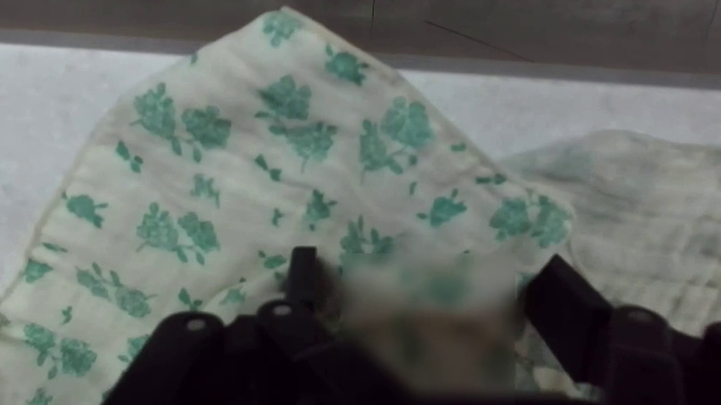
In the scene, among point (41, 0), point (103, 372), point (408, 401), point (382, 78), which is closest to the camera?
point (408, 401)

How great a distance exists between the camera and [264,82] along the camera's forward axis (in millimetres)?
141

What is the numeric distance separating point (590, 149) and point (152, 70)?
5.04 inches

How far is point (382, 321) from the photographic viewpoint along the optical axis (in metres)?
0.157

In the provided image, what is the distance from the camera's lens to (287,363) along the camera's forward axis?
102mm

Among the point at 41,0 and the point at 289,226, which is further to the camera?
the point at 41,0

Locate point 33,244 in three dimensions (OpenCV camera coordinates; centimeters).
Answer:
(-10.1, 1.3, 15.8)

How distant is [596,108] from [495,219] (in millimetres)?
43

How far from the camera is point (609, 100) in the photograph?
15.5cm

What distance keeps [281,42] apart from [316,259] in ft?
0.203

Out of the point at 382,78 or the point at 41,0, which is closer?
the point at 382,78

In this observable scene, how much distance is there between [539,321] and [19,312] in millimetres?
161

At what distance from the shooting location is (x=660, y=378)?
9.5cm

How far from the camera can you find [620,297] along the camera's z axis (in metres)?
0.173

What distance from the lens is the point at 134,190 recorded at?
153 mm

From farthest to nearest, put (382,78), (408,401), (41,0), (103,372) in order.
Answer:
(41,0) > (103,372) > (382,78) > (408,401)

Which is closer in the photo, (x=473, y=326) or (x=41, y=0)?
(x=473, y=326)

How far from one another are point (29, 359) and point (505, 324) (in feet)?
0.503

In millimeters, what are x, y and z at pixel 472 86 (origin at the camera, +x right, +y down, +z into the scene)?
(31, -33, 153)

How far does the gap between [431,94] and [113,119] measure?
0.090 metres

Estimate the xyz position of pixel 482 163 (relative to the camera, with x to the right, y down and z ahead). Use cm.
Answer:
(3.4, -1.1, 15.1)

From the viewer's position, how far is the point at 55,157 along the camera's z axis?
0.156 metres

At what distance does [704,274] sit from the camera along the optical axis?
0.171 metres
